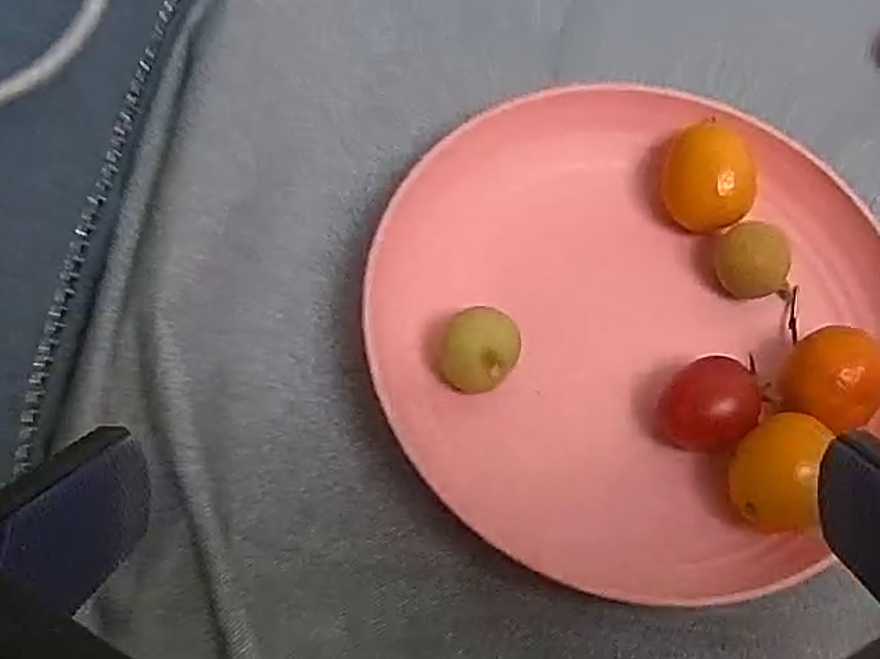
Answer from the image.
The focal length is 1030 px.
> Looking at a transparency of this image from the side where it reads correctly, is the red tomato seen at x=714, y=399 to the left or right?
right
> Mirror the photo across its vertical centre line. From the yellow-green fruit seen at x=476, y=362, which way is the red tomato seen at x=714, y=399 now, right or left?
left
